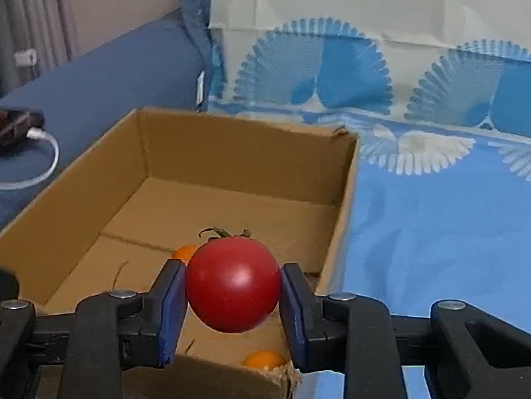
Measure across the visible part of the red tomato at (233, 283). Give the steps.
Real size: about 2.7 cm
Opposite edges: (233, 236), (233, 332)
Size in pixels = 332 - 236 = 96 px
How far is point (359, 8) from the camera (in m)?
0.75
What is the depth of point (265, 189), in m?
0.61
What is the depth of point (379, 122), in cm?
78.4
